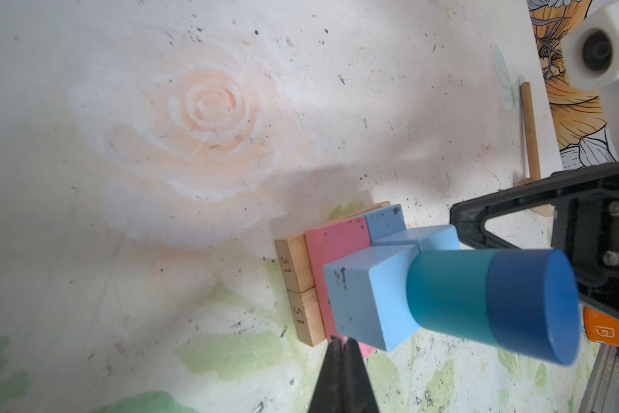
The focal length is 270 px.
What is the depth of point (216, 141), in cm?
12.8
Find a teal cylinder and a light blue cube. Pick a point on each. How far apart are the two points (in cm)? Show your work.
Teal cylinder: at (447, 274), depth ≈ 9.5 cm
Light blue cube: at (366, 277), depth ≈ 9.8 cm
Offset in the image plane ≈ 2.8 cm
Depth offset = 9.8 − 9.5 = 0.3 cm
Distance = √(offset in the image plane² + depth offset²) = √(2.8² + 0.3²) = 2.8 cm
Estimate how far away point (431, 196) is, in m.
0.227
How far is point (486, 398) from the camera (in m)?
0.237
